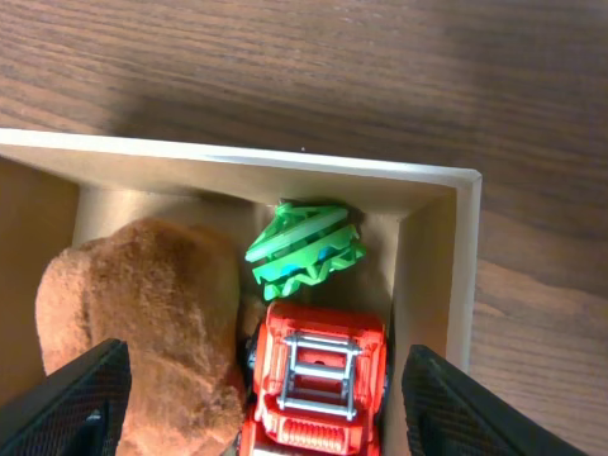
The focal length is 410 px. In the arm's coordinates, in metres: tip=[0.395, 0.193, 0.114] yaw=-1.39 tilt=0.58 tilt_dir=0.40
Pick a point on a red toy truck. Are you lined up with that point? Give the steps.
Red toy truck: pixel (319, 346)
Where the gripper would land: (284, 341)
Offset right in the picture ≈ 0.013 m
Offset up in the picture ≈ -0.002 m
Picture right, in the arm's axes = (cos(yaw), sin(yaw)) = (cos(-1.39), sin(-1.39)) = (0.180, -0.984)
Picture up, in the arm's axes = (-sin(yaw), cos(yaw)) = (0.984, 0.180)
Move = offset right × picture right + offset up × picture up = 0.013 × (0.180, -0.984) + (-0.002) × (0.984, 0.180) = (0.000, -0.013) m
Target = tip + move = (0.395, 0.193) + (0.000, -0.013) = (0.395, 0.180) m
Distance to move = √(0.000² + (-0.013)²) = 0.013 m
Lined up (within 0.02 m)? 0.013 < 0.02, so yes
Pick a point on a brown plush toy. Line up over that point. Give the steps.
Brown plush toy: pixel (142, 286)
Where the gripper would land: (284, 341)
Offset right in the picture ≈ -0.048 m
Offset up in the picture ≈ 0.020 m
Picture right, in the arm's axes = (cos(yaw), sin(yaw)) = (cos(-1.39), sin(-1.39)) = (0.180, -0.984)
Picture up, in the arm's axes = (-sin(yaw), cos(yaw)) = (0.984, 0.180)
Move = offset right × picture right + offset up × picture up = -0.048 × (0.180, -0.984) + 0.020 × (0.984, 0.180) = (0.011, 0.051) m
Target = tip + move = (0.395, 0.193) + (0.011, 0.051) = (0.406, 0.244) m
Distance to move = √(0.011² + 0.051²) = 0.052 m
Lined up to begin with (within 0.02 m)? 0.052 ≥ 0.02, so no
